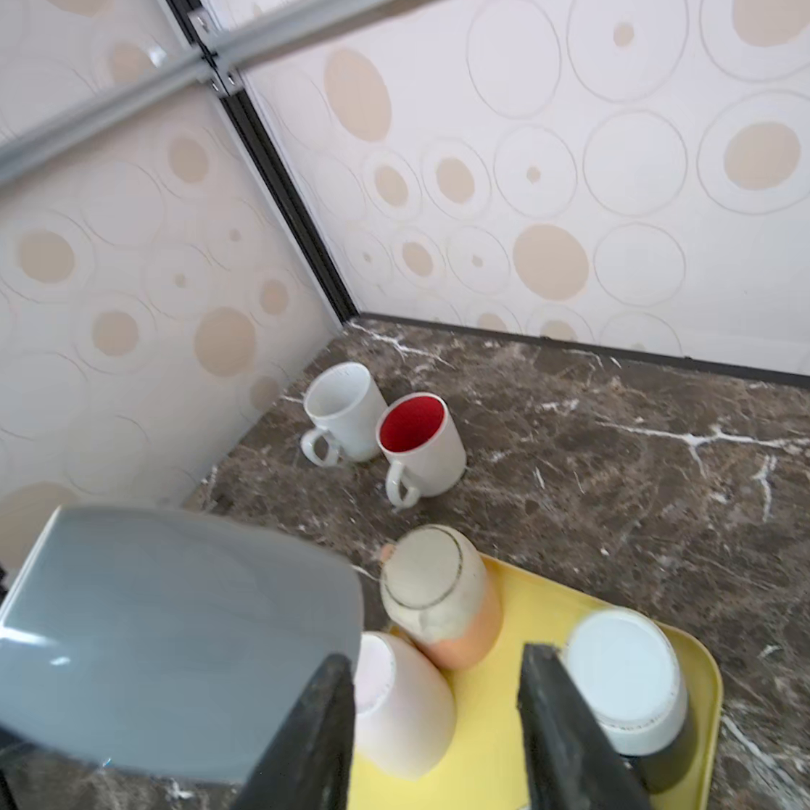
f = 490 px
Find the true width of the mug at (412, 422).
Approx. 80 mm

i need the depth for the mug at (412, 422)
Approx. 581 mm

